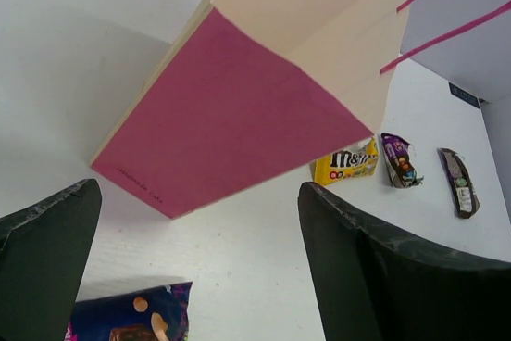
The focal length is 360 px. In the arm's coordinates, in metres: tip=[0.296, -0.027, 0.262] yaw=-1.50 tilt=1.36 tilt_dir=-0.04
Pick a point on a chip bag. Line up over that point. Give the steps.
Chip bag: at (136, 329)
Where the gripper would land: (82, 264)
Error right in the picture ~ 0.037 m
Error up in the picture ~ -0.055 m
Picture right, in the arm's axes = (cos(yaw), sin(yaw)) = (cos(-1.50), sin(-1.50)) = (0.071, -0.997)
Picture up, in the arm's axes = (-sin(yaw), cos(yaw)) = (0.997, 0.071)
Move = error right * picture right + error up * picture up = 0.037 * (0.071, -0.997) + (-0.055) * (0.997, 0.071) = (-0.052, -0.041) m
Target = tip + move = (0.296, -0.027) + (-0.052, -0.041) = (0.244, -0.068) m
Distance to move = sqrt((-0.052)**2 + (-0.041)**2) = 0.066 m
Lined up already (within 0.02 m)? 0.066 >= 0.02, so no
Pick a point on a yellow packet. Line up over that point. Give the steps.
Yellow packet: at (356, 162)
Where the gripper would land: (82, 264)
Error right in the picture ~ 0.353 m
Error up in the picture ~ 0.160 m
Picture right, in the arm's axes = (cos(yaw), sin(yaw)) = (cos(-1.50), sin(-1.50)) = (0.071, -0.997)
Picture up, in the arm's axes = (-sin(yaw), cos(yaw)) = (0.997, 0.071)
Move = error right * picture right + error up * picture up = 0.353 * (0.071, -0.997) + 0.160 * (0.997, 0.071) = (0.185, -0.341) m
Target = tip + move = (0.296, -0.027) + (0.185, -0.341) = (0.481, -0.368) m
Distance to move = sqrt(0.185**2 + (-0.341)**2) = 0.388 m
Lined up already (within 0.02 m)? 0.388 >= 0.02, so no
